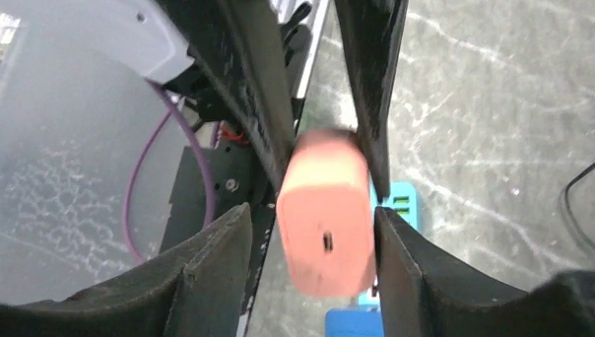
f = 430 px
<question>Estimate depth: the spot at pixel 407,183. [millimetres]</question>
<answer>approximately 352 mm</answer>
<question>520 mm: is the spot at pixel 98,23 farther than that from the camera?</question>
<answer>no</answer>
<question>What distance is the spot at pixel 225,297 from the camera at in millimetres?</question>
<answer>approximately 117 mm</answer>
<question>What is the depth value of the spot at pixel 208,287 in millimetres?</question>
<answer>approximately 100 mm</answer>
